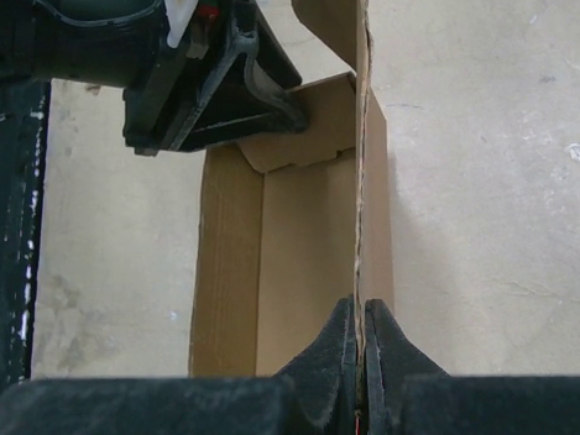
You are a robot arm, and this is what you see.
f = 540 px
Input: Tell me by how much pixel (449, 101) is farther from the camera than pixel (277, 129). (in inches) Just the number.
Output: 2.1
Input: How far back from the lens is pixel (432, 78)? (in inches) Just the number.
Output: 14.4
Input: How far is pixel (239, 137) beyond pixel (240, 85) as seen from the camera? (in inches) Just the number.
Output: 1.8
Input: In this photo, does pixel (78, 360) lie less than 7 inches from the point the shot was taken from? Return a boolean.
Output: false
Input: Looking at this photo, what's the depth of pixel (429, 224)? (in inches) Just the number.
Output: 12.9
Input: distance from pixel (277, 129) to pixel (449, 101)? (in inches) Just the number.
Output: 5.2
